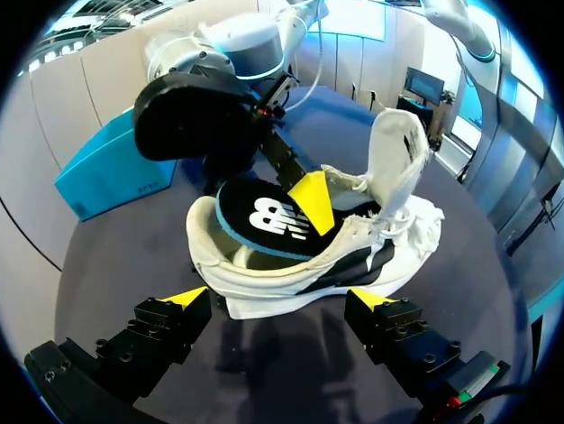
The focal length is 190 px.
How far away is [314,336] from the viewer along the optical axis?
6.30 inches

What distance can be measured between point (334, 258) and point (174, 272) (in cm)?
20.3

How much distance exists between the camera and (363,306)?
0.079m

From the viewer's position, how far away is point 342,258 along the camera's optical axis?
121 millimetres

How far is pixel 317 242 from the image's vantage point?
131 mm

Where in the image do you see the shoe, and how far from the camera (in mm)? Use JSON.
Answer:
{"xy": [353, 259], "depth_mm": 127}

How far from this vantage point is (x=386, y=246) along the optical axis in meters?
0.146

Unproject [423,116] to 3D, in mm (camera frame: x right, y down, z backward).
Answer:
(1752, -1192, -1647)

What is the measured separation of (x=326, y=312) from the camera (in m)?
0.177

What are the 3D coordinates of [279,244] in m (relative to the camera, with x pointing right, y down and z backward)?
(-0.001, 0.021, -0.119)

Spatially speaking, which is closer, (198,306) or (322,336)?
(198,306)

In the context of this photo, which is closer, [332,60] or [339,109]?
[339,109]

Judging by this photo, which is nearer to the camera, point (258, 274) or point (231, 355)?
point (258, 274)

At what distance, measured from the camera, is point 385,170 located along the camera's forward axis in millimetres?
133

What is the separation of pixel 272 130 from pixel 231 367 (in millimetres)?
219

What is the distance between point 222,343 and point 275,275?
0.114 metres

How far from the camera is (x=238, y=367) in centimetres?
13.9

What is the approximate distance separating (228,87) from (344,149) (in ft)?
1.058
